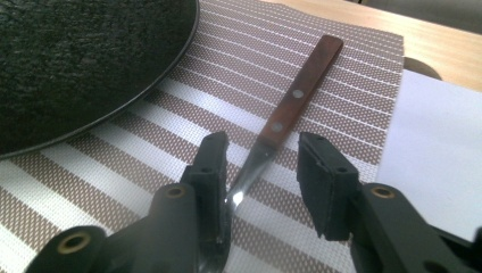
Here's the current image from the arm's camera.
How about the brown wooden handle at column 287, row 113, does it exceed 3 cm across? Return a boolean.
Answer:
false
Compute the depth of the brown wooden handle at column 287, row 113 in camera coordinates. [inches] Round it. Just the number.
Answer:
6
